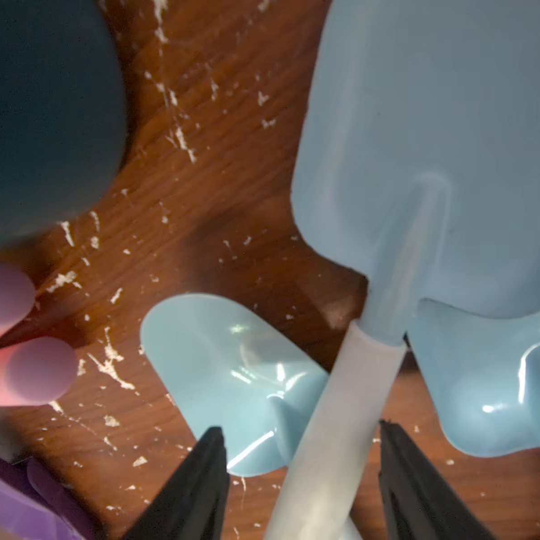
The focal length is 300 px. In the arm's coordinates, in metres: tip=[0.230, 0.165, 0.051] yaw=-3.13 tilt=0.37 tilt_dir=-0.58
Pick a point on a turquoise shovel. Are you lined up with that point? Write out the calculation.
Turquoise shovel: pixel (454, 140)
Spot straight below the gripper: (315, 397)
Gap right in the picture ≈ 0.035 m
Gap up in the picture ≈ 0.084 m
Picture right, in the arm's axes = (cos(yaw), sin(yaw)) = (cos(-3.13), sin(-3.13)) = (-1.000, -0.012)
Picture up, in the arm's axes = (-sin(yaw), cos(yaw)) = (0.012, -1.000)
Move = gap right · picture right + gap up · picture up = 0.035 · (-1.000, -0.012) + 0.084 · (0.012, -1.000) = (-0.034, -0.084) m
New position = tip + move = (0.230, 0.165) + (-0.034, -0.084) = (0.196, 0.081) m
Distance to move = √((-0.034)² + (-0.084)²) = 0.091 m
Lined up (within 0.02 m)? 0.091 ≥ 0.02, so no
